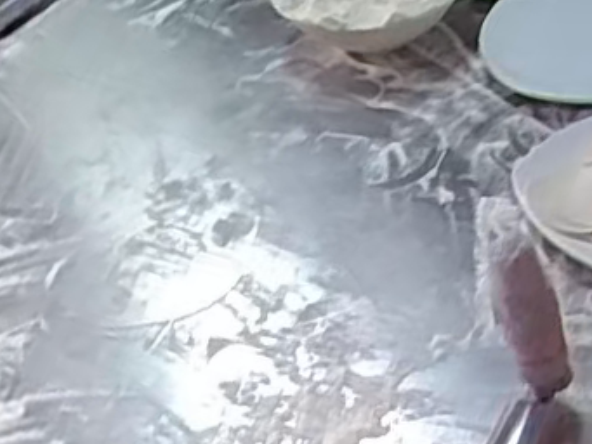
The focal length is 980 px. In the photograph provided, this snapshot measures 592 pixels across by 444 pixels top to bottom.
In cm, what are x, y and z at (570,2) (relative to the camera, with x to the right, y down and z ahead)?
(23.2, -18.6, 82.0)

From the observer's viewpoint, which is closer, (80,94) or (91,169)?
(91,169)

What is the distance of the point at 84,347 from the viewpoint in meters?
0.67

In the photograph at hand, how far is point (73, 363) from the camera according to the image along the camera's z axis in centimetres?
65.6

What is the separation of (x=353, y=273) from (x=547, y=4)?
12.79 inches

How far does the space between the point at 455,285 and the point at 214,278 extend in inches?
6.63

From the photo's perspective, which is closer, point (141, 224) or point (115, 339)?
point (115, 339)

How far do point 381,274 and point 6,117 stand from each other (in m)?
0.43

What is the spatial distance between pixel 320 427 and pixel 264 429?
3.4 cm

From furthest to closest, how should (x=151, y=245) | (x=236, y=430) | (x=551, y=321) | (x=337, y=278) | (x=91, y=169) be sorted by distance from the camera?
(x=91, y=169), (x=151, y=245), (x=337, y=278), (x=236, y=430), (x=551, y=321)

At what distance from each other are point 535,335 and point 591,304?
0.360 ft

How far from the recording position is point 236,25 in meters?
0.96

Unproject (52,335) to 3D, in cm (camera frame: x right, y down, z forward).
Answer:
(-16.5, 7.7, 68.1)

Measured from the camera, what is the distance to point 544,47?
0.81 meters

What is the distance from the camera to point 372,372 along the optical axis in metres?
0.60

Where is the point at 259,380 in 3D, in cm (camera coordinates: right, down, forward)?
(-2.3, 9.9, 61.6)

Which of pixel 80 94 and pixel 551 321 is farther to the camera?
pixel 80 94

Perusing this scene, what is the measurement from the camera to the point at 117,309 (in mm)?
691

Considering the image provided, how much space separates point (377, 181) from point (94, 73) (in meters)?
0.34

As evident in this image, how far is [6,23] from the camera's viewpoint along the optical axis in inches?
41.80

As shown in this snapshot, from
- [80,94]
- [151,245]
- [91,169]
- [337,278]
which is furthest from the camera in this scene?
[80,94]

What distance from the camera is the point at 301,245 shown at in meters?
0.70

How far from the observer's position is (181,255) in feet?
2.35
